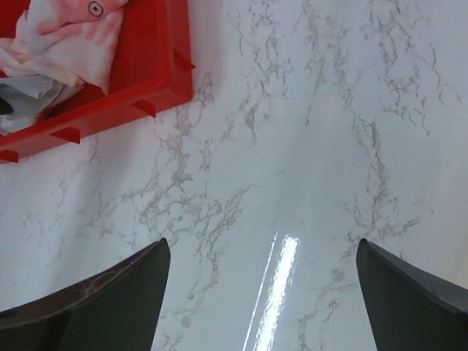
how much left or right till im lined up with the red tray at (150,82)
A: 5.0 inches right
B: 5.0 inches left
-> B: 5.0 inches left
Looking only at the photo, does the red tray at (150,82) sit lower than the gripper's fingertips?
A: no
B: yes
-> A: no
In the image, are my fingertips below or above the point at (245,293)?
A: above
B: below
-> A: above
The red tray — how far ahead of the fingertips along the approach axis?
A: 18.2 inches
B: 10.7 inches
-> B: 10.7 inches
